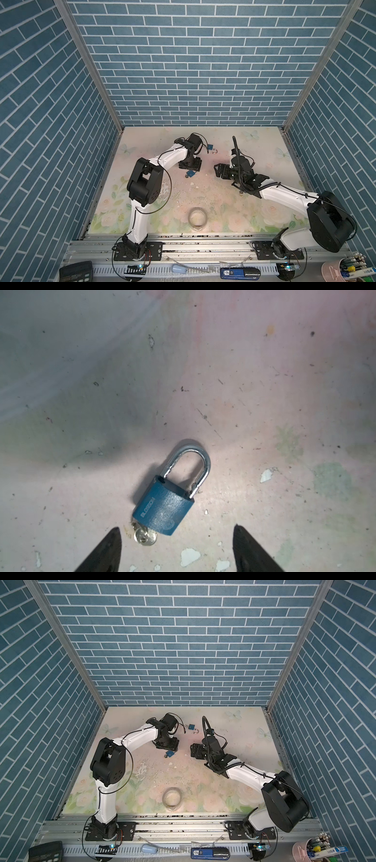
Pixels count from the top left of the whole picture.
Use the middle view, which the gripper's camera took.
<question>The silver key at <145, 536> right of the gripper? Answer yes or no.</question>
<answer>No</answer>
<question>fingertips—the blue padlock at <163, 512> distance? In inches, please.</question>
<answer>Approx. 1.3 inches</answer>
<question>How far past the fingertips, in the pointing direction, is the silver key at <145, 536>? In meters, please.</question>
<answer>Approx. 0.035 meters</answer>
